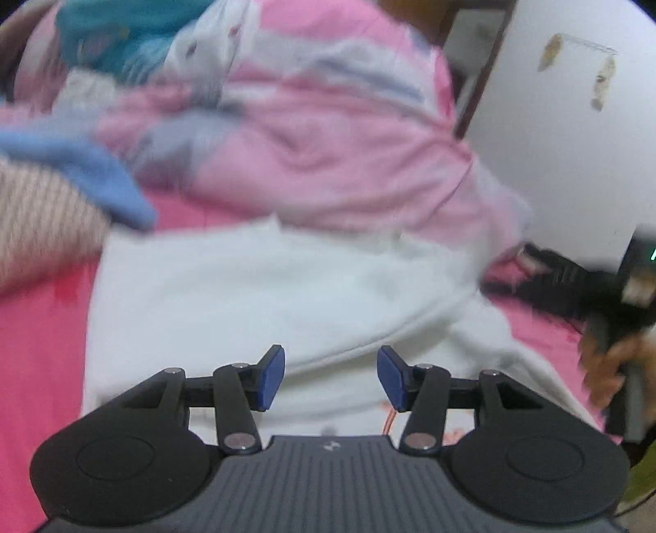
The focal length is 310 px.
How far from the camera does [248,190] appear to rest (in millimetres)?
384

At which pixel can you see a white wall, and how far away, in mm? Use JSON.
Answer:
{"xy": [574, 135], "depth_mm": 1100}

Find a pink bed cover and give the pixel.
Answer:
(37,349)

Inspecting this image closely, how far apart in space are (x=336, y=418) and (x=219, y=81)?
0.564m

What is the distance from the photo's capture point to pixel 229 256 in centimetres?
29.6

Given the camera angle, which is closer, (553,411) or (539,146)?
(553,411)

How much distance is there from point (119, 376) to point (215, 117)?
0.426 metres

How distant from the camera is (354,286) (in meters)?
0.327

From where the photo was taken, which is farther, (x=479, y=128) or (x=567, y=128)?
(x=479, y=128)

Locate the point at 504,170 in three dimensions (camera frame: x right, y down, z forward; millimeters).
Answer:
(1060, -671, 1556)

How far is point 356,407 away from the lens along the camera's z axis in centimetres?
21.6

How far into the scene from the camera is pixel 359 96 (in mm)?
503

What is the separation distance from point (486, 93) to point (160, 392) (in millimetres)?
2338

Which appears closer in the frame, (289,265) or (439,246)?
(289,265)

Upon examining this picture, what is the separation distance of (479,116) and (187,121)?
201.8 centimetres

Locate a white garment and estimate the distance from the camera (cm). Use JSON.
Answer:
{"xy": [267, 295], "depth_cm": 27.0}

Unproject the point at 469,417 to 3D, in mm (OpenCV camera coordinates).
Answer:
(125, 122, 235)

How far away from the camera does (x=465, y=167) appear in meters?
0.516

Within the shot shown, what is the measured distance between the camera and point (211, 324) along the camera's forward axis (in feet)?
0.719

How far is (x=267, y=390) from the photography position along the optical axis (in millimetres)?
102
